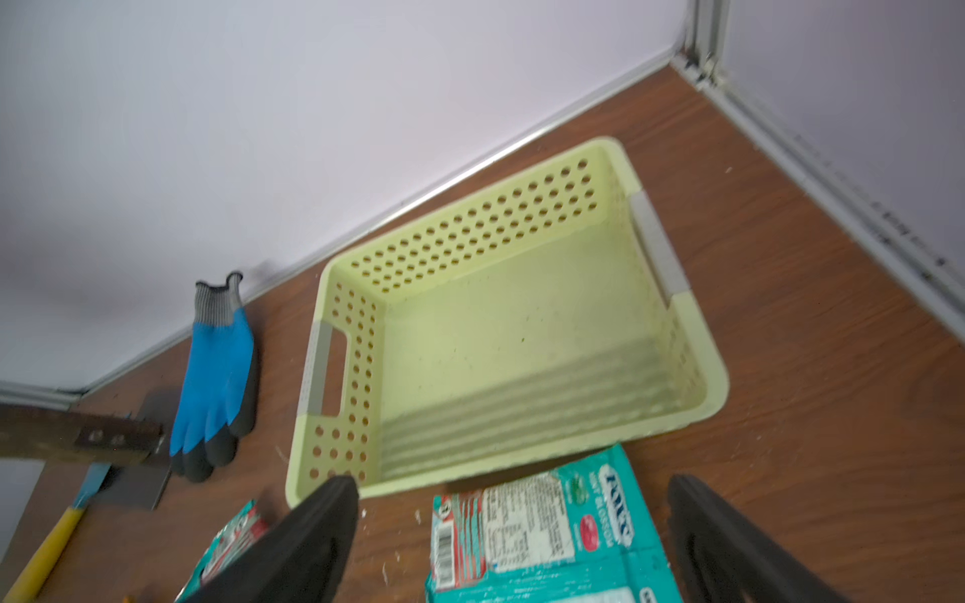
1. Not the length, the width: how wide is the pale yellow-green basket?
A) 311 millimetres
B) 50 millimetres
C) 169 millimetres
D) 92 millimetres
A
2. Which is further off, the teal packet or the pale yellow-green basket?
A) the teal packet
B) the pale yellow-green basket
B
